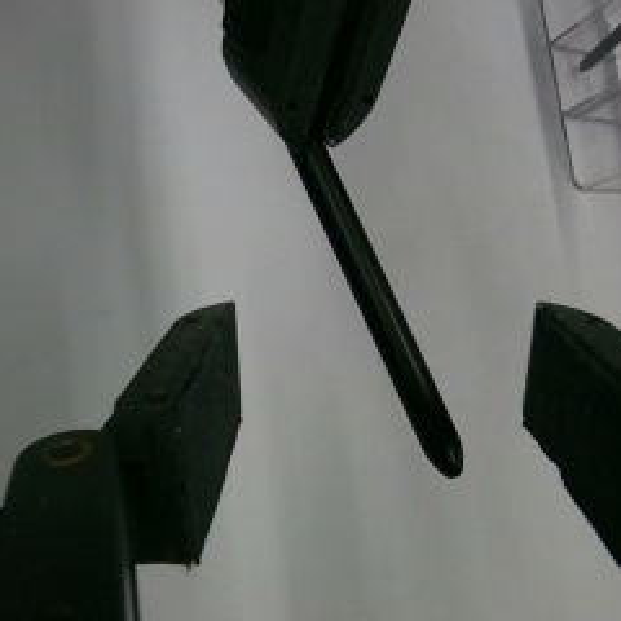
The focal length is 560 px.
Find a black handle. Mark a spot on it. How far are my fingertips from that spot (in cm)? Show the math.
Where the fingertips would meet: pixel (379, 352), depth ≈ 11.2 cm
Black handle: pixel (438, 433), depth ≈ 11.0 cm
Ahead = object depth − fingertip depth = 11.0 − 11.2 = -0.2 cm
Right of the fingertips ≈ 1.1 cm
Down from the fingertips ≈ 1.6 cm
Straight-line distance = √(ahead² + right² + down²) = √((-0.2)² + 1.1² + 1.6²) = 2.0 cm
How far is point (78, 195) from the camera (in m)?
0.196
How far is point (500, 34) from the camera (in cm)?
30.1
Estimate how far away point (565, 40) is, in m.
0.301
